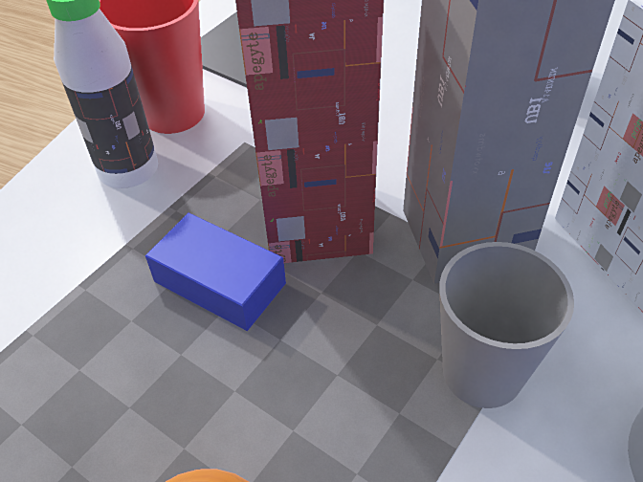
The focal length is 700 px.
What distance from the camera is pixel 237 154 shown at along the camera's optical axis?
0.537m

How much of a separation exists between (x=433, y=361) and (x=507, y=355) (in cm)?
8.5

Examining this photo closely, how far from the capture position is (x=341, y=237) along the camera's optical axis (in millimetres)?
452

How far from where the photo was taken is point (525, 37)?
12.52 inches

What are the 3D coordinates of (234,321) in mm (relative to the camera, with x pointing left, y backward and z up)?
(54, -431, -50)

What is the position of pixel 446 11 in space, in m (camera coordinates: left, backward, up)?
(-0.060, -0.337, 0.111)

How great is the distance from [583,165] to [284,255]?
0.198m

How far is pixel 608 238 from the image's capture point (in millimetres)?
438

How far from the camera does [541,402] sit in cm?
39.5

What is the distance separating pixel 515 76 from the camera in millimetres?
334

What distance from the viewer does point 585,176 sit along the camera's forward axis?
17.25 inches

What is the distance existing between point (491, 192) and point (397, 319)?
0.325 feet

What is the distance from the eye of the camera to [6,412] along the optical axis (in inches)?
15.76

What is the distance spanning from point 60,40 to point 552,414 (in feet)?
1.208

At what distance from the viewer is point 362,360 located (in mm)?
416

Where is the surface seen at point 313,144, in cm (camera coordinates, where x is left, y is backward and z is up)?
(0.4, -38.9, 5.4)
